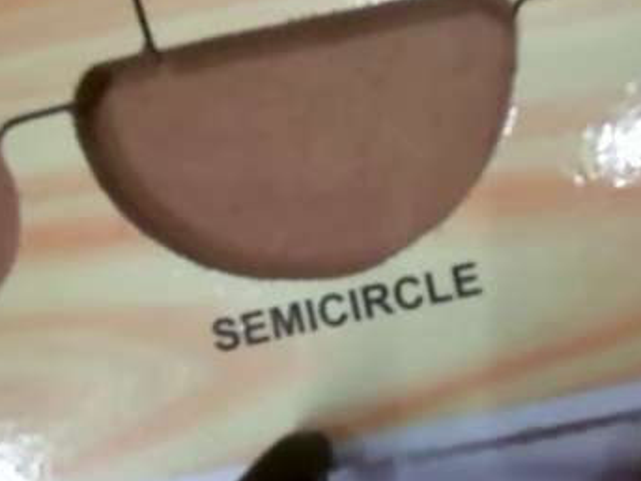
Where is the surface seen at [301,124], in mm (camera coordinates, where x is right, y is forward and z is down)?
(-3, 251, -18)

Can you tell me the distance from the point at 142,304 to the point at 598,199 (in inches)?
2.88

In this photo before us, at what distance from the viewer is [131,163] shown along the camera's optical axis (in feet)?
0.837

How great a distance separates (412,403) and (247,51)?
6.1cm

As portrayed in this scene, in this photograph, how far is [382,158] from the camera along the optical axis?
0.250 m

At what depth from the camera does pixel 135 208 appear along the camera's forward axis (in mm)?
254

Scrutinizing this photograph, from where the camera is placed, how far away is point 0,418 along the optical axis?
259 mm

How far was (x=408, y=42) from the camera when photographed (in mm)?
248

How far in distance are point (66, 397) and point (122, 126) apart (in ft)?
0.146

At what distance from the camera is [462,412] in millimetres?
247

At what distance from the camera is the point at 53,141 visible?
25.6 cm

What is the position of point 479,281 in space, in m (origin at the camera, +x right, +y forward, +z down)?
(0.025, 0.246, 0.006)

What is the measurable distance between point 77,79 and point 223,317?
44mm

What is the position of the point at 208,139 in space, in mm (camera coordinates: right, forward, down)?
(-18, 253, -16)

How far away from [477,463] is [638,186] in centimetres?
5.0

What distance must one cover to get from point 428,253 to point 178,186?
0.135ft

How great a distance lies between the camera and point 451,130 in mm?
248

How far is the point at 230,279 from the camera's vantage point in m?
0.252
